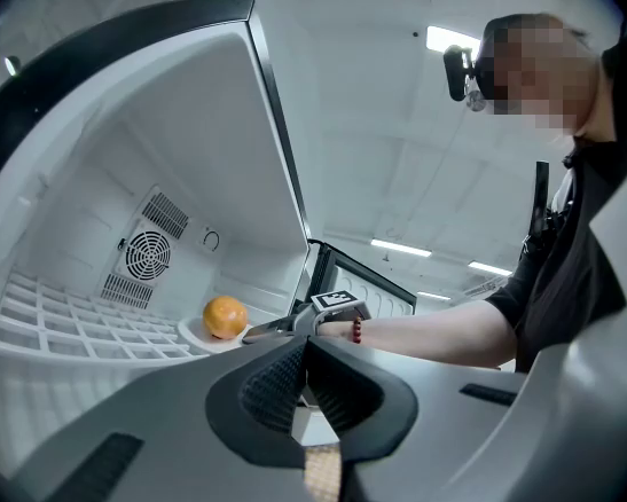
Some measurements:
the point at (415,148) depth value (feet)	6.9
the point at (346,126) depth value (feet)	7.2
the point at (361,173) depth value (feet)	9.2
